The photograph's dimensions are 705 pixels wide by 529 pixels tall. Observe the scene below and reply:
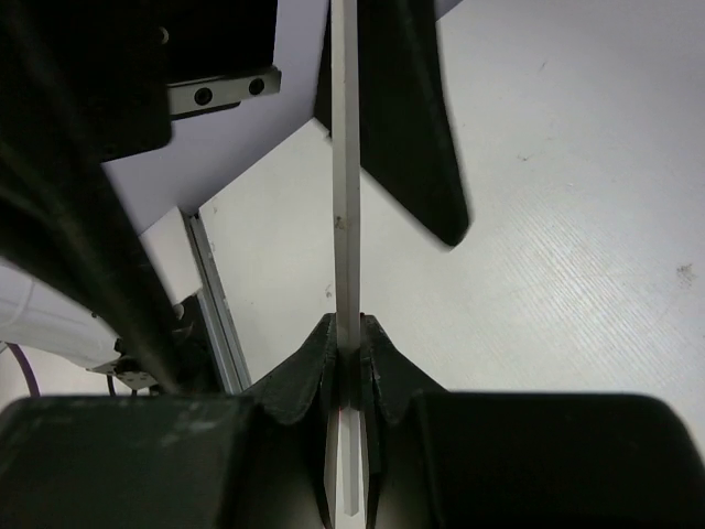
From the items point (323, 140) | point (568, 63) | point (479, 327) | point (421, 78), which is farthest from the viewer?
point (323, 140)

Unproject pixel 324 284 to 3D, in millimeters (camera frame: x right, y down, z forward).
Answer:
(-30, 28, 542)

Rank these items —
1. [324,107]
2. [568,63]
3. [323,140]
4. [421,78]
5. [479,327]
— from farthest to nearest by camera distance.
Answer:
[323,140]
[568,63]
[479,327]
[324,107]
[421,78]

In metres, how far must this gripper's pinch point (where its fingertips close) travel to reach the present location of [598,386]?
0.320

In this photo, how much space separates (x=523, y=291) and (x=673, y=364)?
133mm

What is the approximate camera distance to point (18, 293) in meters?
0.367

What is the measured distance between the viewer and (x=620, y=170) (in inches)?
17.02

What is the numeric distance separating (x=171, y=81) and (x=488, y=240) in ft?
1.286

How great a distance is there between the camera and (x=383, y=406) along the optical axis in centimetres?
7.2

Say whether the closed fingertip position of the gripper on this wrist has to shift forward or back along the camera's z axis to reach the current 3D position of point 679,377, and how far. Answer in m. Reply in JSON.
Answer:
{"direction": "forward", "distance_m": 0.199}

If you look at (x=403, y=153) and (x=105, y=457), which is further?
(x=403, y=153)

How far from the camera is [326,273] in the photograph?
0.548 metres

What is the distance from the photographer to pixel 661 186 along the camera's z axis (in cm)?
40.9

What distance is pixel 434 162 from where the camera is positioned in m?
0.119

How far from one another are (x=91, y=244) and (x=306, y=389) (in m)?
0.047

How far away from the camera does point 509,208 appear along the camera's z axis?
0.470 meters

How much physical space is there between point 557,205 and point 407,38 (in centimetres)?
39.2

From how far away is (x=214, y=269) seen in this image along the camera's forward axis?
64.4cm

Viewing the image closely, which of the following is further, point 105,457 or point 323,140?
point 323,140

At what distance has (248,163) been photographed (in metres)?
0.728

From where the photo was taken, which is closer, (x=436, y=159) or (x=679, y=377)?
(x=436, y=159)

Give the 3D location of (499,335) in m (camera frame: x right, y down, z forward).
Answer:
(0.148, 0.071, 0.424)

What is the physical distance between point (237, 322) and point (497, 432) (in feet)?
1.895

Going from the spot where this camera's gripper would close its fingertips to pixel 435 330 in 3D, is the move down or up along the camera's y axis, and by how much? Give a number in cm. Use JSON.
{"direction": "down", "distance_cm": 5.0}

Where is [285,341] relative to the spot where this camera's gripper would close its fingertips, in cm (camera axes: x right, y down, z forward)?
(-7.7, 7.6, 38.6)

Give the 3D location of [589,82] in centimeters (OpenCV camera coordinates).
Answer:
(27.3, -20.4, 48.5)

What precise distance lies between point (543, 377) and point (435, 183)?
1.102ft
